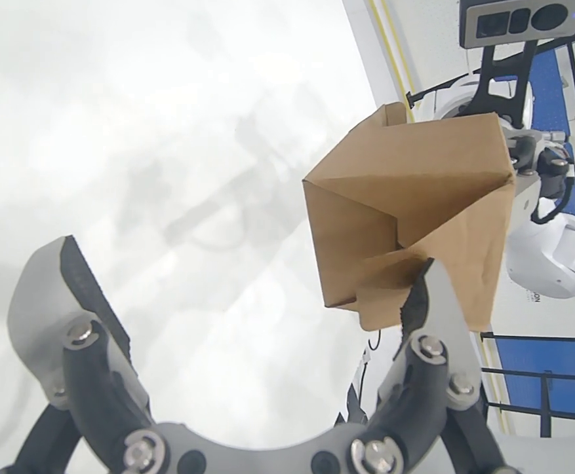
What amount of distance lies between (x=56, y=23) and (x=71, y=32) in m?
0.011

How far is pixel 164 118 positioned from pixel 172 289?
15.2cm

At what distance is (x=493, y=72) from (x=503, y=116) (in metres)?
0.036

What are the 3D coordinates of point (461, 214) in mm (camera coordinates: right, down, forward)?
(66, -9, 123)

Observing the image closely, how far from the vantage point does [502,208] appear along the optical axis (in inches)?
4.85

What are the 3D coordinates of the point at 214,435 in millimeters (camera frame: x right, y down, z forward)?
(-66, 181, 273)

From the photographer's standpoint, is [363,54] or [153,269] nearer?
[153,269]

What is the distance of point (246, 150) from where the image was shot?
13.86 inches

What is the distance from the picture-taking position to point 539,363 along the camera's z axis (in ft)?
10.351

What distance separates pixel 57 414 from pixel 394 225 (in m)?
0.138

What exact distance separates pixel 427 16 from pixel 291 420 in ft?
10.040

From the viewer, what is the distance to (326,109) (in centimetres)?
50.8

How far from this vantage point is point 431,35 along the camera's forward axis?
99.75 inches

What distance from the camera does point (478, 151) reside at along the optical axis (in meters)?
0.135

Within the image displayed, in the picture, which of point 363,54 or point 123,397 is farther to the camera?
point 363,54

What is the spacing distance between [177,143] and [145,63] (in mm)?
71

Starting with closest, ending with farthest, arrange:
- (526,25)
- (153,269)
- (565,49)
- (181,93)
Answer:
1. (526,25)
2. (153,269)
3. (181,93)
4. (565,49)

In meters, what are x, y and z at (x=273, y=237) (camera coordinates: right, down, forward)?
(-0.017, 0.001, 0.374)

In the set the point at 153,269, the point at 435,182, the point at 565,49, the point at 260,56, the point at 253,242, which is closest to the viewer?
the point at 435,182

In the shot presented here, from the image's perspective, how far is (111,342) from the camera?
76 millimetres

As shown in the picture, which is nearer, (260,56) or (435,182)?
(435,182)

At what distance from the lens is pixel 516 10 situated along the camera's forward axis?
178mm

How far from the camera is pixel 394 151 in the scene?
0.502 ft
